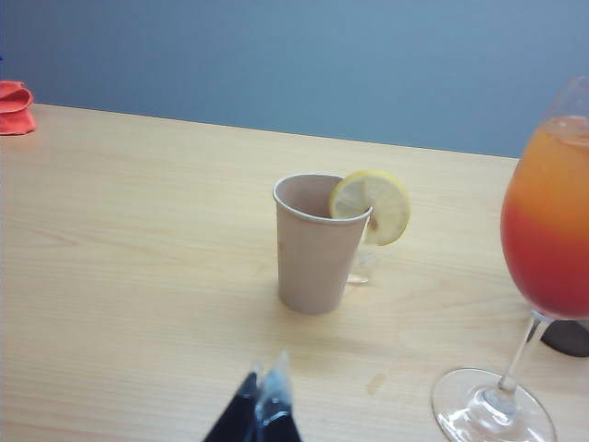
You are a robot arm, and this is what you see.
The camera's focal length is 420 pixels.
Prompt: What's the distance to the surface at (x=202, y=64) from the camera position in cm? Roughly is fine. Write numbers in words.
Response: Sixty-six centimetres

Prompt: Can you measure the surface at (x=70, y=229) to the surface at (x=175, y=116) in cm? Roughly is fine. Write numbers in words.
Response: Thirty-six centimetres

Prompt: From where this photo was taken, how far away is the surface at (x=70, y=229) in cm? Roughly is fine. Write numbers in words.
Response: Forty centimetres

Prompt: Tell me the distance between the camera and the surface at (x=220, y=270). Measure in cm. Roughly is fine. Write numbers in words.
Response: Thirty-seven centimetres

Prompt: How far away from the viewer does the surface at (x=154, y=255) sit in cm? Roughly is fine. Write numbers in words.
Response: Thirty-eight centimetres

